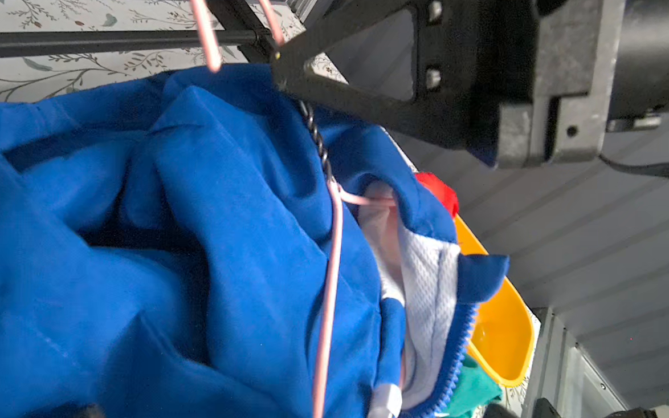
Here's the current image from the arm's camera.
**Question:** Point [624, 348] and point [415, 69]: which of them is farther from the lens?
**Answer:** point [624, 348]

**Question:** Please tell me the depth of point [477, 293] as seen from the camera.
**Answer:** 0.20 m

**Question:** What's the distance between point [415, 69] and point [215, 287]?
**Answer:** 0.10 m

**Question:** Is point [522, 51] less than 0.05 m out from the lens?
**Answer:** no

